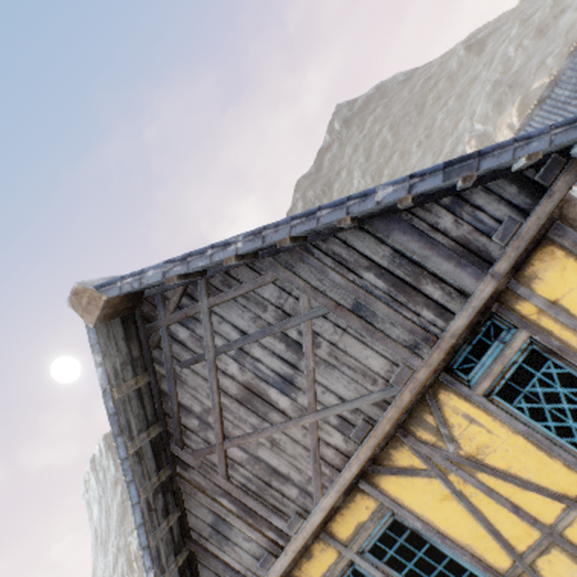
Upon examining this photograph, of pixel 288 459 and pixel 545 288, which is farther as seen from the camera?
pixel 288 459

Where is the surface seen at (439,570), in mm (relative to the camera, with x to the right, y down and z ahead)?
(1596, 2993, 4762)

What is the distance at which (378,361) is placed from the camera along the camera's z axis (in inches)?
176

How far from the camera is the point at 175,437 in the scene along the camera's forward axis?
201 inches

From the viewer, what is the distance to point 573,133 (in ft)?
10.7

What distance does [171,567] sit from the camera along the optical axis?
16.0ft

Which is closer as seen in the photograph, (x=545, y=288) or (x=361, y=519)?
(x=545, y=288)

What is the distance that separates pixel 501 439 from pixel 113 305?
12.7 feet

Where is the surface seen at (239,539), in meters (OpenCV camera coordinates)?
(-0.54, 2.77, 5.09)

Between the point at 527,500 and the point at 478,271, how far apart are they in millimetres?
2352

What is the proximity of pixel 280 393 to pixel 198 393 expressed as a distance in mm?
891

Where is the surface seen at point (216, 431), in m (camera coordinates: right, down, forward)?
(-0.74, 1.51, 4.96)

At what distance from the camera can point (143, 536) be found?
4.62m

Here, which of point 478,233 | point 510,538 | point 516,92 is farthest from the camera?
point 516,92

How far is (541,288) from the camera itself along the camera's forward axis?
424 cm

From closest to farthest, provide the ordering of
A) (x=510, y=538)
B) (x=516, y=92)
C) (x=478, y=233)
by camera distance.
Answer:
(x=478, y=233), (x=510, y=538), (x=516, y=92)

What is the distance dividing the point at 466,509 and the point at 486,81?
8487cm

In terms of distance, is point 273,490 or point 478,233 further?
point 273,490

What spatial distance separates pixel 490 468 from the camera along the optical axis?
14.8ft

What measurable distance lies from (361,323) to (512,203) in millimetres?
1607

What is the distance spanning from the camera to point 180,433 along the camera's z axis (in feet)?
16.7

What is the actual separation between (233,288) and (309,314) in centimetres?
78

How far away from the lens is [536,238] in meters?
4.18
